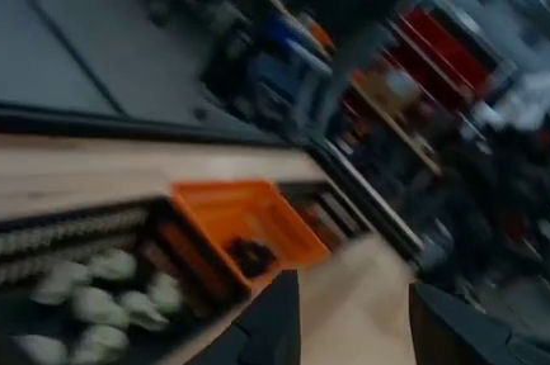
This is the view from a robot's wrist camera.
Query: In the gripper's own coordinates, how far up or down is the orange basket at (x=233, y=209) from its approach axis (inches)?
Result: For the arm to point straight at the orange basket at (x=233, y=209), its up/down shift in the end effector's frame is 3.1 inches down.
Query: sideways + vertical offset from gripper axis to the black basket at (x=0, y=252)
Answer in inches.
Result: Aligning the claw with the black basket at (x=0, y=252) in the gripper's own frame takes 7.8 inches left and 1.3 inches down.
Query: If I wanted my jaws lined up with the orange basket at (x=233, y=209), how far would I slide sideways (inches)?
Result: Measured left/right from the fingertips, the orange basket at (x=233, y=209) sits 5.0 inches left.
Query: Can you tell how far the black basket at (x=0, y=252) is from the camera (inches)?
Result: Measured from the camera, the black basket at (x=0, y=252) is 9.0 inches away.
